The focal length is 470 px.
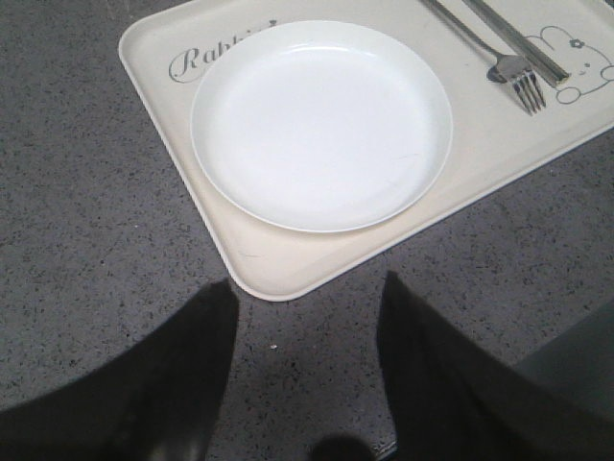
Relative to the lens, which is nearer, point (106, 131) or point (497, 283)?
point (497, 283)

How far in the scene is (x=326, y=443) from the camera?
257 mm

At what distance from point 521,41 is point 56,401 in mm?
421

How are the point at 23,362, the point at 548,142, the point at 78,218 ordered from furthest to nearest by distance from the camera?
the point at 548,142
the point at 78,218
the point at 23,362

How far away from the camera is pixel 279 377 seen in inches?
10.73

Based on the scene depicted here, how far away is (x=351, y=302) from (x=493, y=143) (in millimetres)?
161

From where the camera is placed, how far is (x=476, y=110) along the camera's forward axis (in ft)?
1.183

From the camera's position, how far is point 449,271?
0.303m

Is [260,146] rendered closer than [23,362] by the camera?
No

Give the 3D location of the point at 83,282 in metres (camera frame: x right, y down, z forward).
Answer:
(-0.141, 0.046, 0.299)

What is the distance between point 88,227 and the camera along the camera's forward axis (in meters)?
0.317

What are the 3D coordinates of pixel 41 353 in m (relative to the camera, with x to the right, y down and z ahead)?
(-0.156, 0.085, 0.279)

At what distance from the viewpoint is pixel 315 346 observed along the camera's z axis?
28.1 cm

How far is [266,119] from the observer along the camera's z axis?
0.354 metres

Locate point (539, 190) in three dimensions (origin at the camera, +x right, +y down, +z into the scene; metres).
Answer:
(0.161, -0.013, 0.330)

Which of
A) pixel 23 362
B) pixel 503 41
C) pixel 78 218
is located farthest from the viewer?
pixel 503 41

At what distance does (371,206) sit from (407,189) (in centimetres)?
2.7

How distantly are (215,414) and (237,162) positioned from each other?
0.801ft

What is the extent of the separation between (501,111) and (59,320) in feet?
1.108

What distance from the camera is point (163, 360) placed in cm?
8.1

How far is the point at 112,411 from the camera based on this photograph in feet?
0.218

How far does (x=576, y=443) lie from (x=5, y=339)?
0.313 meters

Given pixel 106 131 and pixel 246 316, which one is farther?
pixel 106 131
